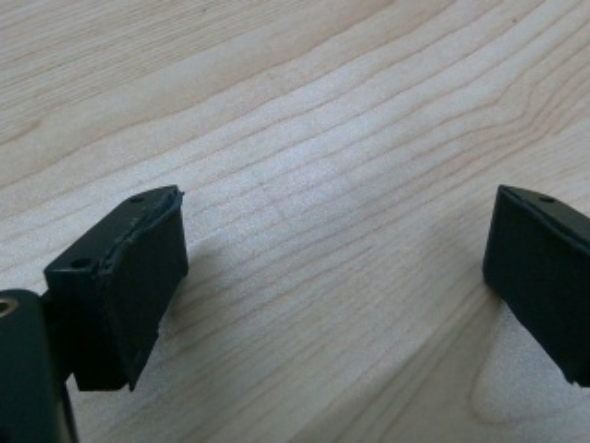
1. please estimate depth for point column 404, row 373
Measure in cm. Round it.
Approximately 9 cm
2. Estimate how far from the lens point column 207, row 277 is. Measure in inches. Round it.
Approximately 4 in
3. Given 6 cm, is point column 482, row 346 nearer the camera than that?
No
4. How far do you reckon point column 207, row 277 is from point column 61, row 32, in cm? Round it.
Approximately 11 cm
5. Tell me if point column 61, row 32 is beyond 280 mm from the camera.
No
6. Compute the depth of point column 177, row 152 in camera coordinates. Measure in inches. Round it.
Approximately 5 in
